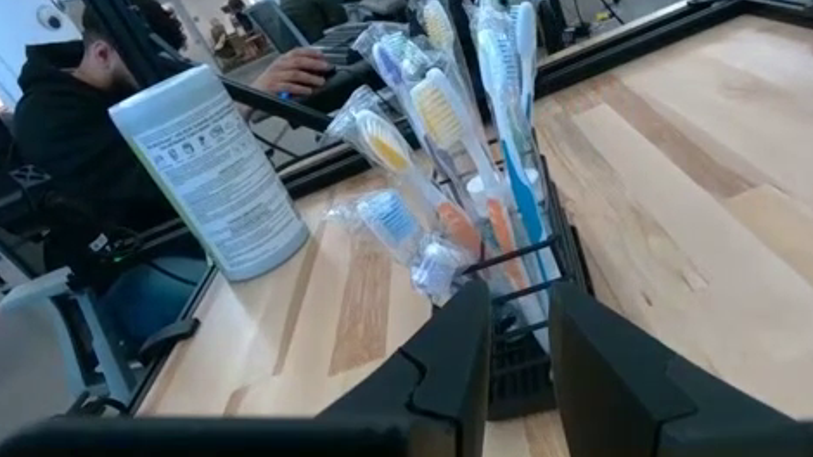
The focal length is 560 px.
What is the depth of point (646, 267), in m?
0.377
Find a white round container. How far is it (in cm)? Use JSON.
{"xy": [182, 127], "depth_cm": 53.5}
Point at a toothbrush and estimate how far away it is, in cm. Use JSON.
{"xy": [379, 134], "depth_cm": 22.8}
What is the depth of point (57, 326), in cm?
121.1
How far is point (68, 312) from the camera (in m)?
1.158
